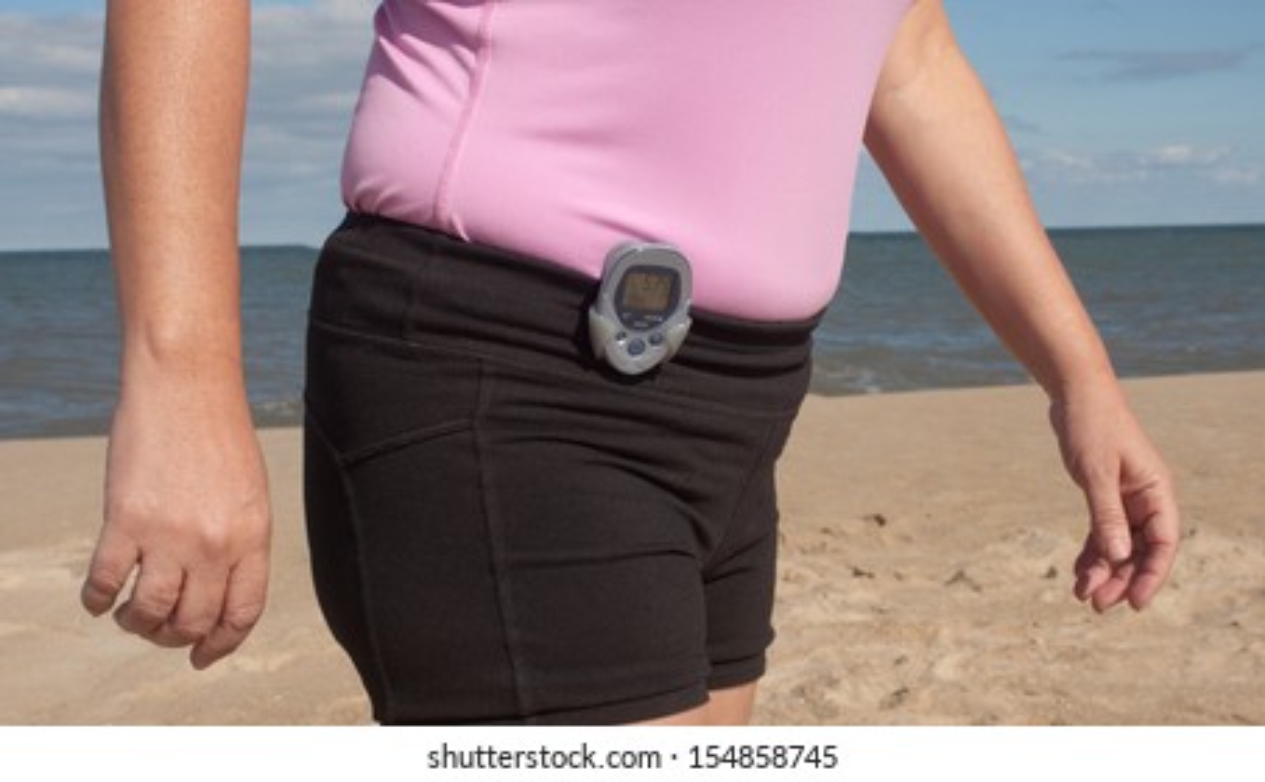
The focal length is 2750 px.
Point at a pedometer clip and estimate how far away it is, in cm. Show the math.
Pixel: (640, 305)
Opposite edges: (624, 372), (657, 244)
Size in the image = sqrt((657 - 624)^2 + (372 - 244)^2) = 132 px
True size ≈ 7.5 cm
Distance = focal length * true size / size in the image = 2750 * 7.5 / 132 = 156.2 cm
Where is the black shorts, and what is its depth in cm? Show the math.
Pixel: (534, 490)
Opposite edges: (311, 316), (763, 663)
Size in the image = sqrt((763 - 311)^2 + (663 - 316)^2) = 570 px
True size ≈ 32.1 cm
Distance = focal length * true size / size in the image = 2750 * 32.1 / 570 = 154.9 cm
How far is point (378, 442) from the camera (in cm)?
153.2
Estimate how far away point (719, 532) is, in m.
1.664
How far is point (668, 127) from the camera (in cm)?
157.7
